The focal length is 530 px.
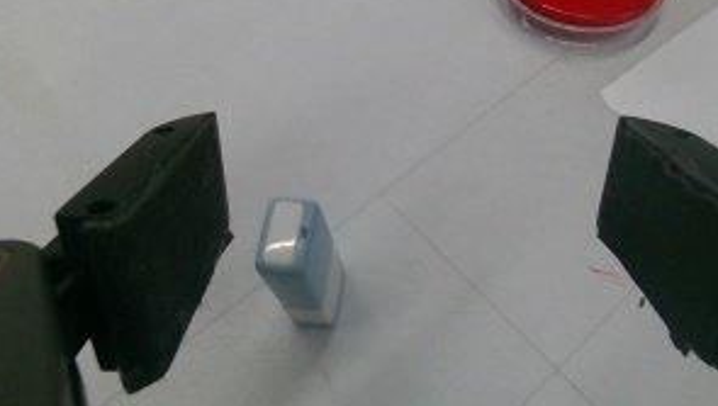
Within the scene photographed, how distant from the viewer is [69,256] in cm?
7.4

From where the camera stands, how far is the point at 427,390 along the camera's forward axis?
17.8 centimetres

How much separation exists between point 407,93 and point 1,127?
0.608ft

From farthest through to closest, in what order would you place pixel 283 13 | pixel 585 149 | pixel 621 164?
pixel 283 13, pixel 585 149, pixel 621 164

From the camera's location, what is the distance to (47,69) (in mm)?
260

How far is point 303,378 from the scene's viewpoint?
0.183 meters

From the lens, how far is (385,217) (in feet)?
0.688

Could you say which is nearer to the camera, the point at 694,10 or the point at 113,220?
the point at 113,220

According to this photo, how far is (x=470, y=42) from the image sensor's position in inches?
9.84

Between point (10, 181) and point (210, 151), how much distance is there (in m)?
0.176

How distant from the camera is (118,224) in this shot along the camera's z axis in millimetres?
72

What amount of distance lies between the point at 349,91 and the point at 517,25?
90 mm

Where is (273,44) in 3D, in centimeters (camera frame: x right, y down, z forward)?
(-4.1, -7.7, 25.8)

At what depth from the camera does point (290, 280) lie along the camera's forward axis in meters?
0.144

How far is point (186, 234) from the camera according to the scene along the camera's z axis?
0.092 meters

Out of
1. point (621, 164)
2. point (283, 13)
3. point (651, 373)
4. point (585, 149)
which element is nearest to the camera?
point (621, 164)

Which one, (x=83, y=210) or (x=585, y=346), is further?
(x=585, y=346)

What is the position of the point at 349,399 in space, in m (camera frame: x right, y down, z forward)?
(-0.003, 0.066, 0.178)

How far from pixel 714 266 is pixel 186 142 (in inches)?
3.41

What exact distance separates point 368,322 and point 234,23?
16.8cm

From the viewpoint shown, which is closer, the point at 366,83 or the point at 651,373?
the point at 651,373

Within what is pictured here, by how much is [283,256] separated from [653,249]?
8.7 cm

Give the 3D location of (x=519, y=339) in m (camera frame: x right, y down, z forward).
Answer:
(0.056, 0.048, 0.183)
